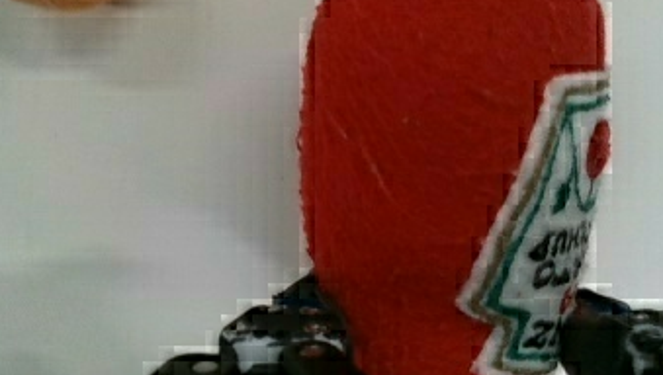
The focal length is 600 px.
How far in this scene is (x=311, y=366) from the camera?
0.104 meters

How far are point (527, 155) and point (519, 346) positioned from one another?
0.045 metres

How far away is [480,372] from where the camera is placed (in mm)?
135

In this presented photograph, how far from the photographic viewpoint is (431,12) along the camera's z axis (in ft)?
0.366

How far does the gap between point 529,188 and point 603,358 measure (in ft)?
0.143

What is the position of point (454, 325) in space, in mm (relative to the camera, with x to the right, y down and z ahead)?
(26, 29, 129)

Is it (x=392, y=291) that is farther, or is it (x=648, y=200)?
(x=648, y=200)

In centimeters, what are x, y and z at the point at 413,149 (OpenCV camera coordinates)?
(1.6, -0.7, 11.7)

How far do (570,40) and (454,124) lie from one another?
0.026 metres

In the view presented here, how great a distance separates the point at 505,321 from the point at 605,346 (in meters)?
0.022

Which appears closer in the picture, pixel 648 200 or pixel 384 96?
pixel 384 96

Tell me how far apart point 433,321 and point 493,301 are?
13 mm

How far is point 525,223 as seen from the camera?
0.121 m

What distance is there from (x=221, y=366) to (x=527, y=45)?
0.079 m

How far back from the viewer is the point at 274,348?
0.112m

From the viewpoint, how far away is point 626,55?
0.624 ft

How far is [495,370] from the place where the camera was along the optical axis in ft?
0.443

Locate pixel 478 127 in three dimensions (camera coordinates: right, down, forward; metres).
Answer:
(0.027, -0.011, 0.114)

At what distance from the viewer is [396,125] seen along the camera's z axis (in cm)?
11.7

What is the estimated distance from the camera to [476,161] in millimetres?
116

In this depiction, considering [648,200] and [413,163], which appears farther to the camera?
[648,200]
